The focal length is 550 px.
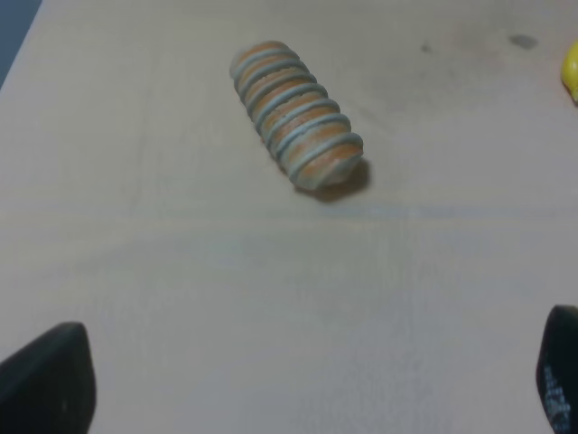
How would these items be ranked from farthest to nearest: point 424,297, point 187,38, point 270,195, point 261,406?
point 187,38, point 270,195, point 424,297, point 261,406

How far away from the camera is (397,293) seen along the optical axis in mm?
361

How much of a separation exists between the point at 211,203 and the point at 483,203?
196 mm

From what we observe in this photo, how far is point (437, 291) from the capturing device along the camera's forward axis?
362mm

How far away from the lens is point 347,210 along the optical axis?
39.4cm

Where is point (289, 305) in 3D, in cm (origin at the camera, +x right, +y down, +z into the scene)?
(0.1, 5.9, 35.5)

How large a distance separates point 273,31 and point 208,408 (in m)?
0.327

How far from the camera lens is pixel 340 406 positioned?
32.3 centimetres

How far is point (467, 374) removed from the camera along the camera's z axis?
1.096 ft

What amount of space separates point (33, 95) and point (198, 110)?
5.25 inches

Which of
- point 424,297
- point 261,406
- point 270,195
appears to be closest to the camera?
point 261,406

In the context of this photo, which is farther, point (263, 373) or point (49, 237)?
point (49, 237)

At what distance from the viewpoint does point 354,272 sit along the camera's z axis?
36.8 centimetres

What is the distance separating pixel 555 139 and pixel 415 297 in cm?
18.3

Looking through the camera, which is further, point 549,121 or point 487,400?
point 549,121

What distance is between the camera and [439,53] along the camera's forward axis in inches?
18.96

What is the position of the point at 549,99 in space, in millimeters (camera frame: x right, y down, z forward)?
(214, -93, 454)

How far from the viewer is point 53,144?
42.1 centimetres

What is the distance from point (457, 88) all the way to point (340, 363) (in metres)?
0.255

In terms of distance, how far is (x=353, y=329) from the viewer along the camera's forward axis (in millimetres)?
347

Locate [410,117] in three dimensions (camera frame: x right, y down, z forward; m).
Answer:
(0.098, -0.077, 0.442)

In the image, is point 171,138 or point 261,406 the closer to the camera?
point 261,406

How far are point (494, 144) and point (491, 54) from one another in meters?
0.100
